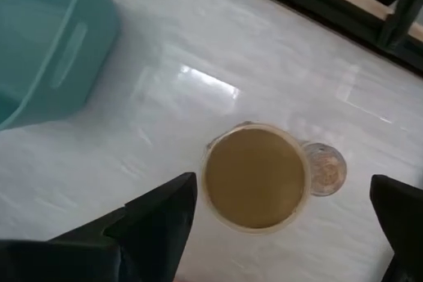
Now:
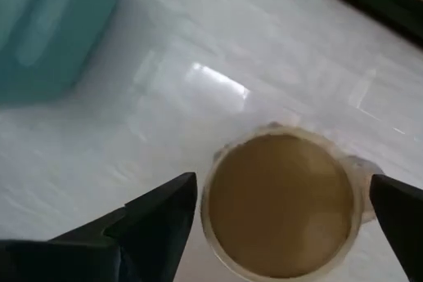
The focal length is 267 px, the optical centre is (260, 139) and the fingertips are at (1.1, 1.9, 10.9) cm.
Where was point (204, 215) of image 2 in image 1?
[203, 190]
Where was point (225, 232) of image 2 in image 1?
[218, 199]
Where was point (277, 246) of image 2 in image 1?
[256, 206]
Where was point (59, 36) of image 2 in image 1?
[78, 61]
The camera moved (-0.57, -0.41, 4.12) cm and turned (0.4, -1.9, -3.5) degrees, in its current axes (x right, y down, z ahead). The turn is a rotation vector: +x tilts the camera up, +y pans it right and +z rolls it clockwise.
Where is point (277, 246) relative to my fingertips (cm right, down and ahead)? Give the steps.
Match in image 1: (256, 206)
Lens distortion: small
Without the rotation = (256, 206) rotated by (-0.4, 1.9, 3.5) degrees = (261, 208)
Shift in y = 208 - 246 = -38 px
Pixels from centre = 208 - 139 = 69 px
Depth = (focal length * move down - pixels from centre * move ahead) / shift = (267 * (-0.41) - 69 * 4.12) / (-38) = (-109.47 - 284.28) / (-38) = -393.75 / (-38) = 10.4 cm
Right of the camera = (x - centre x) * depth / focal length = (277 - 260) * 10.4 / 267 = 0.7 cm
Down from the camera = (y - centre y) * depth / focal length = (246 - 139) * 10.4 / 267 = 4.2 cm
Offset = (right, down, depth) - fingertips = (0.7, 4.2, 10.4) - (1.1, 1.9, 10.9) = (-0.4, 2.3, -0.5) cm
Between the fingers? no
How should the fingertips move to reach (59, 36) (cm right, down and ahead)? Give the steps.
Match in image 1: (78, 61)
Lens distortion: small
Without the rotation = (78, 61) rotated by (-0.4, 1.9, 3.5) degrees = (96, 54)
Shift in x = 96 - 59 = 37 px
Pixels from centre = 96 - 260 = -164 px
Depth = (focal length * move right - pixels from centre * move ahead) / shift = (267 * (-0.57) - (-164) * 4.12) / 37 = (-152.19 - (-675.68)) / 37 = 523.49 / 37 = 14.1 cm
Right of the camera: about -10.8 cm
Down from the camera: about -5.6 cm
Offset = (right, down, depth) - fingertips = (-10.8, -5.6, 14.1) - (1.1, 1.9, 10.9) = (-11.9, -7.5, 3.2) cm
Between the fingers? no
